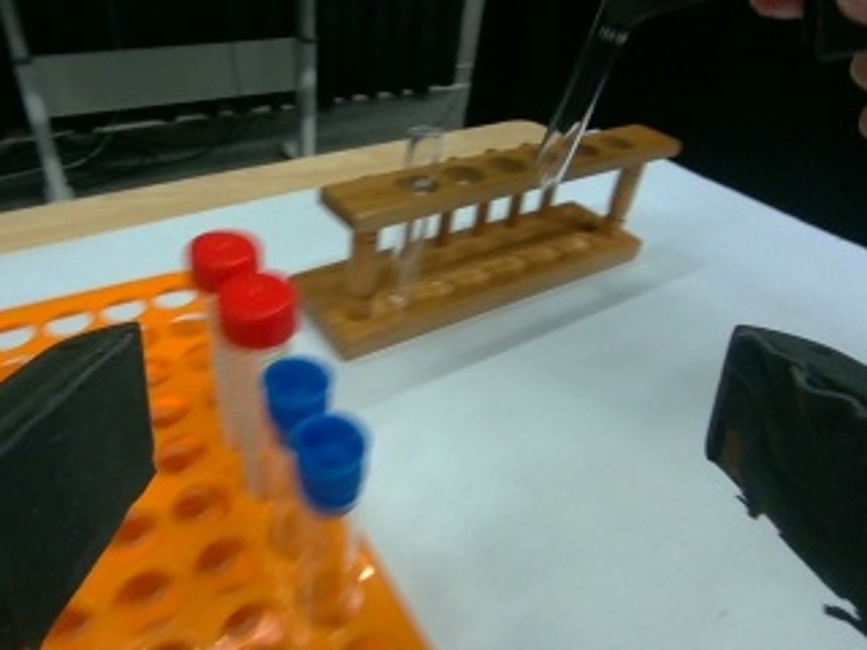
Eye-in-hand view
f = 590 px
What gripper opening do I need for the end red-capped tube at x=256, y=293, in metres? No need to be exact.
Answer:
It's about 0.02 metres across.
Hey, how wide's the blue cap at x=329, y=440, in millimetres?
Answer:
Approximately 13 millimetres.
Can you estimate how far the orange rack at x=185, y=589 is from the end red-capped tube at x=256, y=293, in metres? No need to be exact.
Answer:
The distance is about 0.09 metres.
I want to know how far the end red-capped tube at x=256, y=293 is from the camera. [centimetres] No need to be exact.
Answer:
15 centimetres or so.
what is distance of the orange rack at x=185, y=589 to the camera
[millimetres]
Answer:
Roughly 163 millimetres.
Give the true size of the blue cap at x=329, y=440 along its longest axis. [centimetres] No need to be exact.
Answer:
Approximately 2 centimetres.
